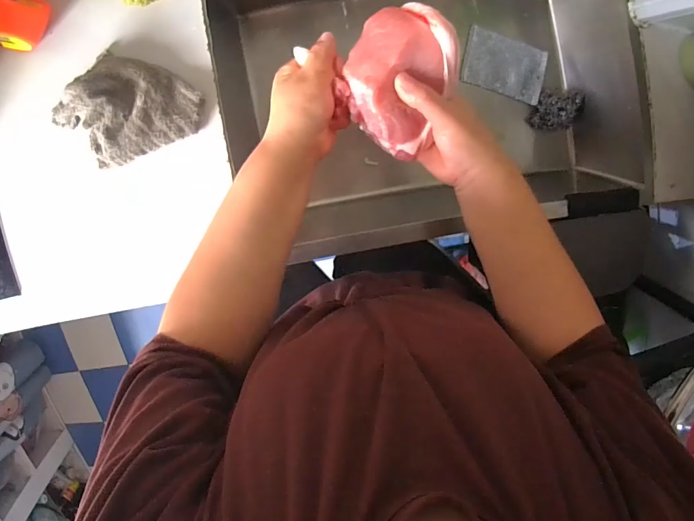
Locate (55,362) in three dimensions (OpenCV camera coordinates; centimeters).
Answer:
(-107.6, 35.9, 124.3)

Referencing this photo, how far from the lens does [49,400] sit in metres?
1.284

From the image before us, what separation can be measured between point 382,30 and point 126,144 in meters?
0.295

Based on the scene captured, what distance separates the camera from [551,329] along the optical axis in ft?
1.088

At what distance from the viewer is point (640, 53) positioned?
17.51 inches

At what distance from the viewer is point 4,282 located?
0.459m

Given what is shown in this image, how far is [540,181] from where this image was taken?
2.512 feet

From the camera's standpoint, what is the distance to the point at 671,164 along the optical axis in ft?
1.578

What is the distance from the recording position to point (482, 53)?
23.79 inches

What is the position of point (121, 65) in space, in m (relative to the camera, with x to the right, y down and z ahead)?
(-0.248, -0.219, 0.382)

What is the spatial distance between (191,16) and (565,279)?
0.474m

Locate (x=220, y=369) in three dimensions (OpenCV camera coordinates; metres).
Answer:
(-0.099, 0.085, 0.312)

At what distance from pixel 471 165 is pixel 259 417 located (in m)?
0.266

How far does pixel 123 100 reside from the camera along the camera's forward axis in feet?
1.288

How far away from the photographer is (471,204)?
0.368 m

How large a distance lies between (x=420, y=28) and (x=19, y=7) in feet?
1.608
